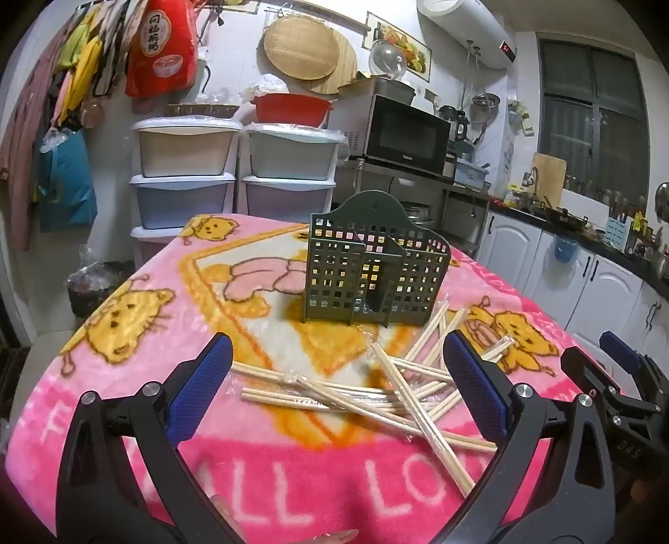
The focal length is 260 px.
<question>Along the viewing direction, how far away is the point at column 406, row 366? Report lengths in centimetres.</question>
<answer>23.6 centimetres.</answer>
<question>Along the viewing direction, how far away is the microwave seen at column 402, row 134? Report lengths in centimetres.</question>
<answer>91.3 centimetres.</answer>
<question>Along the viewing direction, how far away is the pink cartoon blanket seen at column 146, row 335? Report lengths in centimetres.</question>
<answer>23.2 centimetres.</answer>
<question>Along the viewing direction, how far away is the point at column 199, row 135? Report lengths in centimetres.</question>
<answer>61.3 centimetres.</answer>
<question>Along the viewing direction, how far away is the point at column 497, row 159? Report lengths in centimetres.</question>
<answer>164.8 centimetres.</answer>
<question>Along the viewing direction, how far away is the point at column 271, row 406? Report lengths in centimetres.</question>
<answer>19.4 centimetres.</answer>
